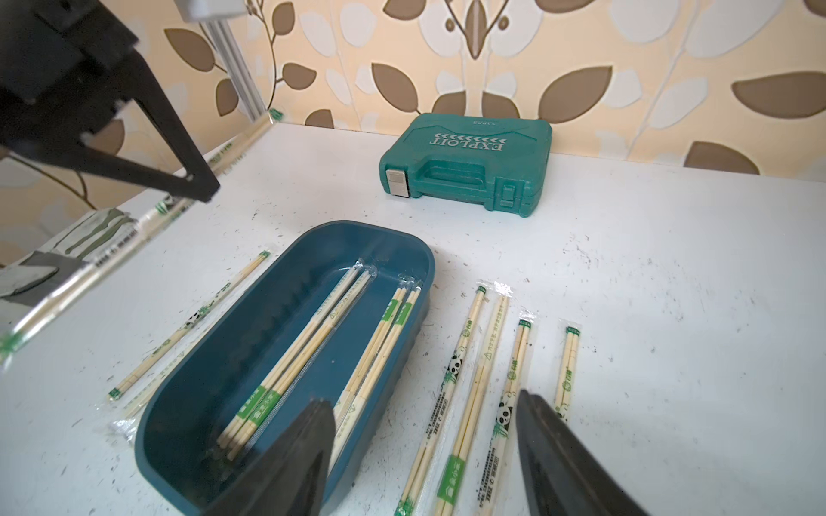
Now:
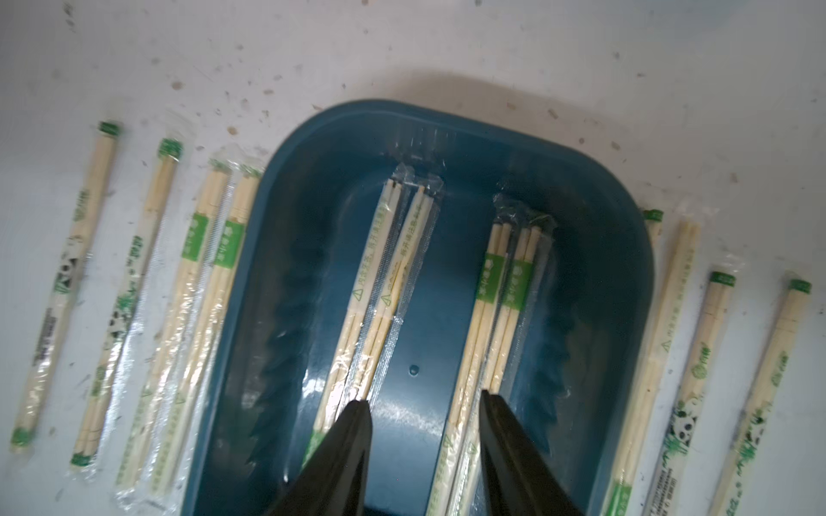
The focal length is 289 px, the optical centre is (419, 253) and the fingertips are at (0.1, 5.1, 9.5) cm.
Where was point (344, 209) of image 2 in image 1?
[328, 276]
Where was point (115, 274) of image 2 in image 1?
[208, 298]
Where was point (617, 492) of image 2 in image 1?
[453, 463]
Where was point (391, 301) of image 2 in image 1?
[334, 316]
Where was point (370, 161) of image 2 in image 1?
[345, 255]
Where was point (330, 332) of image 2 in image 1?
[295, 331]
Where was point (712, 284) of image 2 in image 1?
[519, 326]
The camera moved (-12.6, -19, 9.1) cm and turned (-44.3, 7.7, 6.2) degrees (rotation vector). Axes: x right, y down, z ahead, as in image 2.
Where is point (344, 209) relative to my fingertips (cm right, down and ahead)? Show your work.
Same point in image 1: (328, 276)
Lens distortion: small
Corrected for the turn = (328, 276) rotated by (44.3, -7.7, -6.2) degrees = (236, 24)
Shift in y = 24 - 209 = -185 px
Pixels from centre = 24 - 253 = -229 px
Depth = (focal length * move down - pixels from centre * move ahead) / shift = (289 * (-19) - (-229) * 9.1) / (-185) = (-5491 - (-2083.9)) / (-185) = -3407.1 / (-185) = 18.4 cm
Right of the camera ≈ -4.7 cm
Down from the camera ≈ -2.6 cm
Offset = (right, down, depth) - fingertips = (-4.7, -2.6, 18.4) - (0.1, 5.1, 9.5) = (-4.8, -7.7, 8.9) cm
Between the fingers? no
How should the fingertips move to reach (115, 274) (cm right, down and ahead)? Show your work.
Same point in image 1: (208, 298)
Lens distortion: small
Corrected for the turn = (208, 298) rotated by (44.3, -7.7, -6.2) degrees = (86, 74)
Shift in y = 74 - 274 = -200 px
Pixels from centre = 74 - 253 = -179 px
Depth = (focal length * move down - pixels from centre * move ahead) / shift = (289 * (-19) - (-179) * 9.1) / (-200) = (-5491 - (-1628.9)) / (-200) = -3862.1 / (-200) = 19.3 cm
Right of the camera = (x - centre x) * depth / focal length = (115 - 419) * 19.3 / 289 = -20.3 cm
Down from the camera = (y - centre y) * depth / focal length = (274 - 253) * 19.3 / 289 = 1.4 cm
Offset = (right, down, depth) - fingertips = (-20.3, 1.4, 19.3) - (0.1, 5.1, 9.5) = (-20.4, -3.7, 9.8) cm
Between the fingers? no
